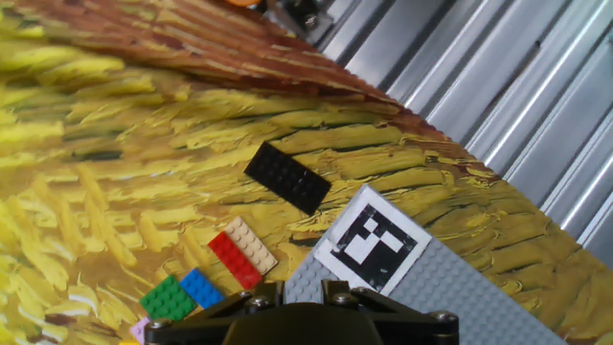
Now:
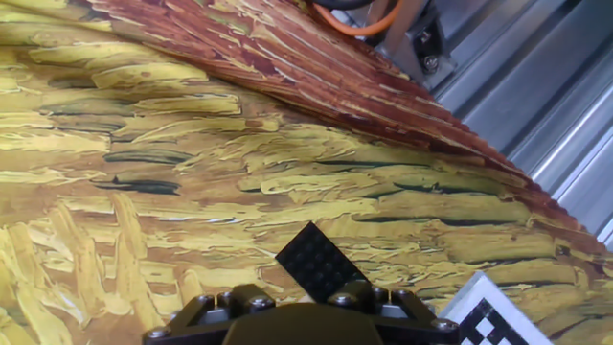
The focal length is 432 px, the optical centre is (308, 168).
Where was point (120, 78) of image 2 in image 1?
[56, 76]
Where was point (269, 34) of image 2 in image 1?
[173, 16]
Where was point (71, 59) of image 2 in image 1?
[15, 67]
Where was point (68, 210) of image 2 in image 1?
[44, 182]
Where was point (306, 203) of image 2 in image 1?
[225, 151]
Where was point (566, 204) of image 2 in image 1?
[434, 122]
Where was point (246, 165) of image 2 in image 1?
[172, 128]
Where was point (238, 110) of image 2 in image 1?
[152, 88]
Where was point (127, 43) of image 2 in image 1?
[56, 46]
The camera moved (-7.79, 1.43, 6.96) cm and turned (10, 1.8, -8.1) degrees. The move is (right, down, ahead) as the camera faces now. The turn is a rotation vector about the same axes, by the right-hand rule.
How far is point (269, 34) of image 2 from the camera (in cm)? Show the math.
In image 1: (173, 16)
Lens distortion: small
Corrected for the turn = (173, 16) rotated by (-10, -1.8, 8.1) degrees = (182, 78)
Shift in x = 182 − 269 = -87 px
Pixels from centre = 182 − 308 = -126 px
Depth = (focal length × move right − pixels from centre × move ahead) / shift = (432 × (-7.79) − (-126) × 6.96) / (-87) = (-3365.28 − (-876.96)) / (-87) = -2488.32 / (-87) = 28.6 cm
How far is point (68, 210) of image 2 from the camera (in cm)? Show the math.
In image 1: (44, 182)
Lens distortion: small
Corrected for the turn = (44, 182) rotated by (-10, -1.8, 8.1) degrees = (16, 219)
Shift in x = 16 − 68 = -52 px
Pixels from centre = 16 − 308 = -292 px
Depth = (focal length × move right − pixels from centre × move ahead) / shift = (432 × (-7.79) − (-292) × 6.96) / (-52) = (-3365.28 − (-2032.32)) / (-52) = -1332.96 / (-52) = 25.6 cm
